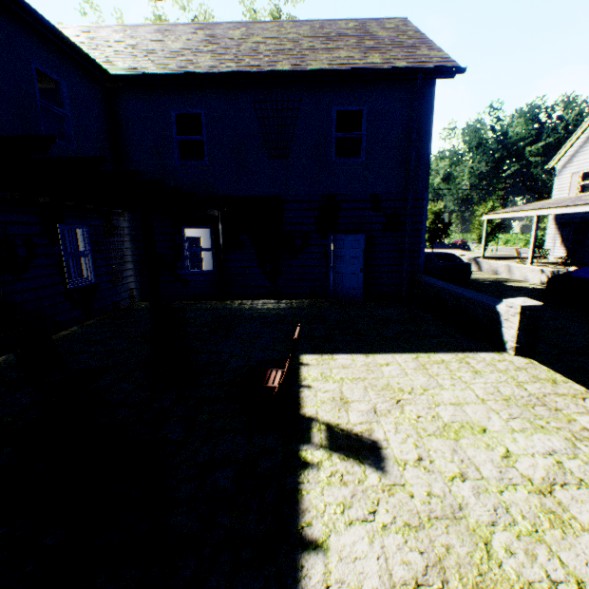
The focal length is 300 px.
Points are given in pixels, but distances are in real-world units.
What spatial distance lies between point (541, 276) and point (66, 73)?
20630 mm

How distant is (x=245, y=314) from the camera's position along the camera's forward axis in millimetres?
8739

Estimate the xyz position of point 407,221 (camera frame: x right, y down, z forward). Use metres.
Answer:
(3.70, -2.39, 9.99)

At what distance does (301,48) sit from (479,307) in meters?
10.2

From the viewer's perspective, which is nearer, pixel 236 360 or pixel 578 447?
pixel 578 447

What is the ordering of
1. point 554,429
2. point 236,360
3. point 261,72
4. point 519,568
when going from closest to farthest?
point 519,568 < point 554,429 < point 236,360 < point 261,72

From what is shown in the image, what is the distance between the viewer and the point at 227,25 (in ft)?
43.2

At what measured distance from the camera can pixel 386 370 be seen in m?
5.08

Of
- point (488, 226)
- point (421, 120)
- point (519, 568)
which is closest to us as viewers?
point (519, 568)

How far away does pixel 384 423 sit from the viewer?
366 cm

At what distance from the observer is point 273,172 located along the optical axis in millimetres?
9821

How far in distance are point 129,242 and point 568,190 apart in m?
27.8

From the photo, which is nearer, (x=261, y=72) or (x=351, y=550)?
(x=351, y=550)

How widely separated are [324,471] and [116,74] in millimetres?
11732

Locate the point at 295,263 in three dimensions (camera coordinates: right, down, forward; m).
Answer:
(0.05, -1.06, 10.38)

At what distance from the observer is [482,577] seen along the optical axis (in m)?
2.00

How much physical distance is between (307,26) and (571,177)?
20738mm

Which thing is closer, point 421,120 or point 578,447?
point 578,447

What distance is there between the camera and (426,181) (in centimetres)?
980

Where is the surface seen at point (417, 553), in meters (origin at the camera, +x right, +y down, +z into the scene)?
(0.88, 1.86, 2.16)

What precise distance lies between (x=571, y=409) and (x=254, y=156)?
31.6 feet

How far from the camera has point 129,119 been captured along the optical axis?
9.59 meters

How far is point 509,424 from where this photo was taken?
11.8 feet
